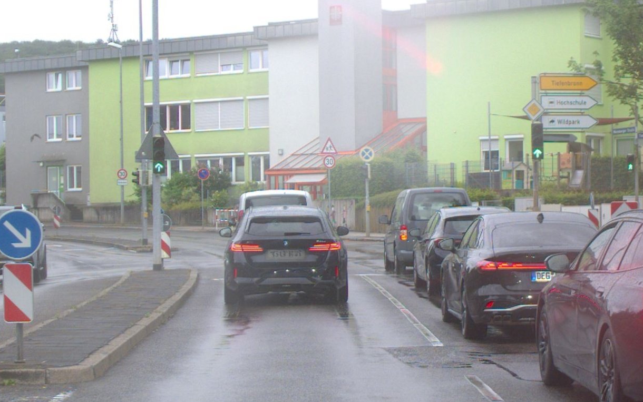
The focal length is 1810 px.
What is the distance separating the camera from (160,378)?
1555 centimetres

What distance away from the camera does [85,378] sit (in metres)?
15.2

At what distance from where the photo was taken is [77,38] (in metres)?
15.6

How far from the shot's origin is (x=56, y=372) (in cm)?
1515

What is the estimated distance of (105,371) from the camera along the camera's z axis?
15377 millimetres

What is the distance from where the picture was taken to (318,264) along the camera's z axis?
26.8m

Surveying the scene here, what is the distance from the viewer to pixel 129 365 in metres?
16.6

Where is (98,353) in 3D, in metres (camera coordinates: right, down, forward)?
(-1.92, 1.31, 15.53)

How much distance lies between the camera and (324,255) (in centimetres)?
2685

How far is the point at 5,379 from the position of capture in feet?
49.5
